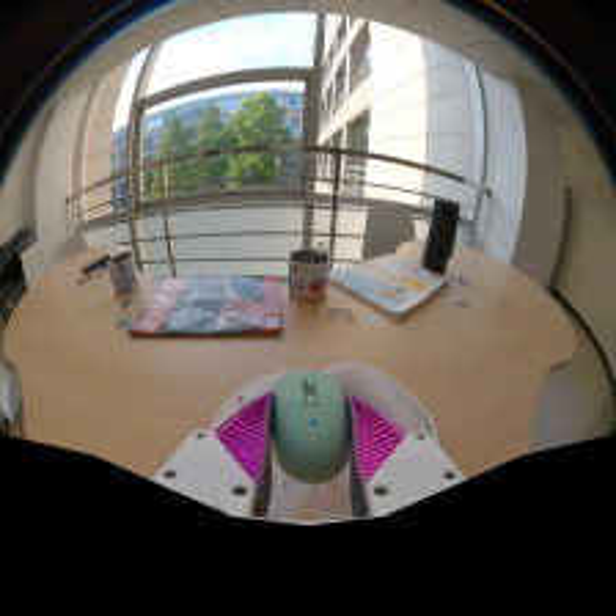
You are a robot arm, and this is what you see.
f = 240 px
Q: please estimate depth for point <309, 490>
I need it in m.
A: 0.171 m
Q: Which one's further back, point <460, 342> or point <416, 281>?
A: point <416, 281>
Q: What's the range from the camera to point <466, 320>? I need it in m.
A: 0.425 m
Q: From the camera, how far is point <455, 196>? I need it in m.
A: 1.775 m
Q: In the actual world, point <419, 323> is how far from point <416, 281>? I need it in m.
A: 0.160 m
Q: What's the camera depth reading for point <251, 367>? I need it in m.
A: 0.307 m
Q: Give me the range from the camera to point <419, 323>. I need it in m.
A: 0.411 m
